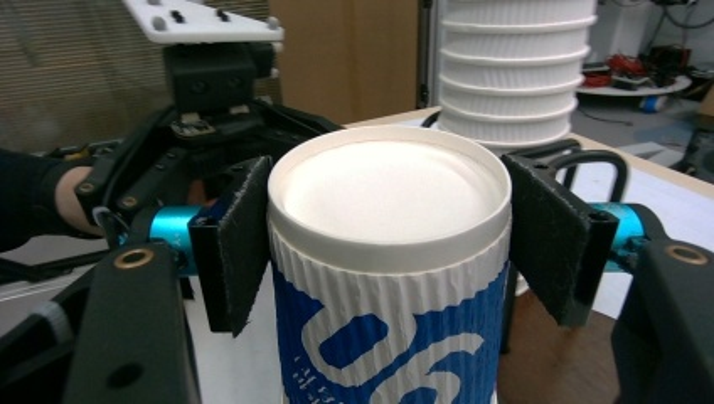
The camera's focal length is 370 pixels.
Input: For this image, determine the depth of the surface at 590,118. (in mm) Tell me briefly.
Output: Measured from the camera, the surface at 590,118 is 2366mm away.
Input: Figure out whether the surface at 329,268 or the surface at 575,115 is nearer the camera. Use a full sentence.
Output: Of the surface at 575,115 and the surface at 329,268, the camera is closer to the surface at 329,268.
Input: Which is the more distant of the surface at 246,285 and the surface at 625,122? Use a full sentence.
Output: Between the surface at 246,285 and the surface at 625,122, the one lying at greater depth is the surface at 625,122.
